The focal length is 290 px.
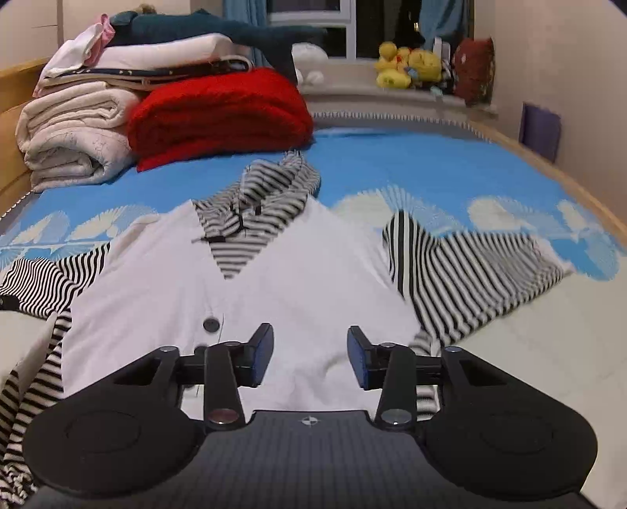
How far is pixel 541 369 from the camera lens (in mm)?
263

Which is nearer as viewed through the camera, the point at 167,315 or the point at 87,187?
the point at 167,315

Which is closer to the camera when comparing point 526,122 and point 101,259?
point 101,259

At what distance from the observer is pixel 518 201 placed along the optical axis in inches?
23.70

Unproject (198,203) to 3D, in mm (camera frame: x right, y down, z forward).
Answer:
(-226, -122, 552)

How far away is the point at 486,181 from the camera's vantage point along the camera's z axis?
2.256 ft

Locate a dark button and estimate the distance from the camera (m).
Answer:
(212, 324), 0.339 m

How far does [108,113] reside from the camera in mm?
707

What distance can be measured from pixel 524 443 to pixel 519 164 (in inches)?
44.03

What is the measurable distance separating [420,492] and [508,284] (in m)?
0.433

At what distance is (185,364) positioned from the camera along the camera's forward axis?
0.083 metres

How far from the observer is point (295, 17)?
60.62 inches

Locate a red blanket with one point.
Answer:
[223, 114]

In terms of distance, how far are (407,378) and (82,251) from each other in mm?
654

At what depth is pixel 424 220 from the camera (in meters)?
0.528

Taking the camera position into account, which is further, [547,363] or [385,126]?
[385,126]

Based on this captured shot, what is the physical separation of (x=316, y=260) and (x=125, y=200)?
1.885 feet

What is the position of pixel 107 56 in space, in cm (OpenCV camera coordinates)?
(-73.2, -74.2, 65.5)

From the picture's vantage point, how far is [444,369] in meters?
0.078
